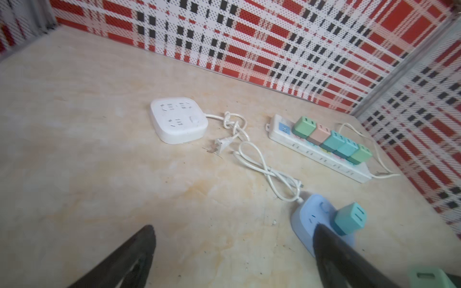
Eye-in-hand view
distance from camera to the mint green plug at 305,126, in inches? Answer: 16.1 inches
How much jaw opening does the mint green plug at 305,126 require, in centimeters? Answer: 4.6 centimeters
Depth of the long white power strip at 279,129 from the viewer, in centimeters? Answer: 42.3 centimeters
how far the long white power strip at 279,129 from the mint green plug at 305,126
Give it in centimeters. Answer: 6.2 centimeters
